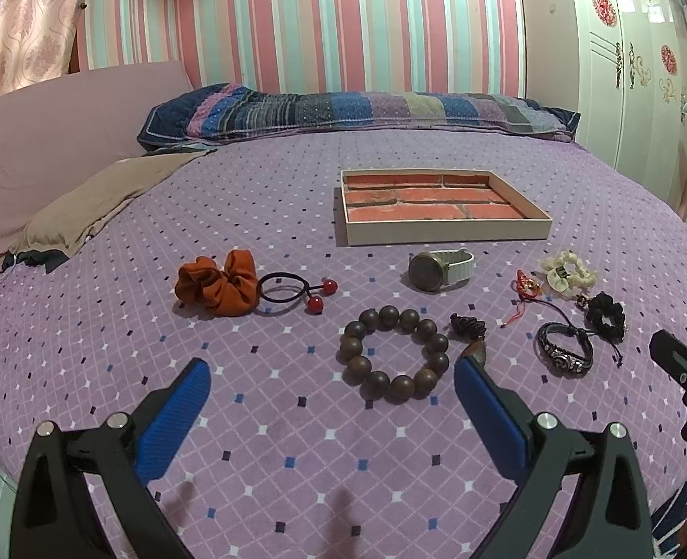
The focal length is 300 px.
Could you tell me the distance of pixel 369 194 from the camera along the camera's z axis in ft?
1.766

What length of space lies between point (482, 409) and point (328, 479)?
0.140 metres

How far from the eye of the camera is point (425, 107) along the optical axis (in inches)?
43.14

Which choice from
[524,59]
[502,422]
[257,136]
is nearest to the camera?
[502,422]

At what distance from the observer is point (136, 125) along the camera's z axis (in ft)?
3.339

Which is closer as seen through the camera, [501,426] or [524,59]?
[501,426]

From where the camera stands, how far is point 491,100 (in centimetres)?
115.3

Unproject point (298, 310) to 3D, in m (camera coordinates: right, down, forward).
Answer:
(-0.045, 0.032, 0.299)

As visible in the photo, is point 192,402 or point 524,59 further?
point 524,59

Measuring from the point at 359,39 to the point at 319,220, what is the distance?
5.288ft

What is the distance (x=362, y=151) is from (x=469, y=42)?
1.432 meters

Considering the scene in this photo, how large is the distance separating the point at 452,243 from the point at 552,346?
0.211 meters

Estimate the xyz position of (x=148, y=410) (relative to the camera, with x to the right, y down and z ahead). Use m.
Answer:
(-0.059, 0.041, 0.070)

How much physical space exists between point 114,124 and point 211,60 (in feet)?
2.995

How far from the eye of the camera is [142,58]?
1062mm

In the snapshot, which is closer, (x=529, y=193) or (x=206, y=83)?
(x=529, y=193)

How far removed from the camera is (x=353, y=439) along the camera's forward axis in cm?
19.7

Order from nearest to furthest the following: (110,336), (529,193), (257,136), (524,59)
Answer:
(110,336) → (529,193) → (257,136) → (524,59)

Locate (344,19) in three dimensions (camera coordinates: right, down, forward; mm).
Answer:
(30, -1542, 1271)

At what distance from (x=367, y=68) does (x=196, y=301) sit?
1.783 metres

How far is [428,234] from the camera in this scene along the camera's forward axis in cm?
38.9

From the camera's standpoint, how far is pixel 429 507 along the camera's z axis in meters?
0.152

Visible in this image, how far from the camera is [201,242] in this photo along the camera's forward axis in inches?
16.77
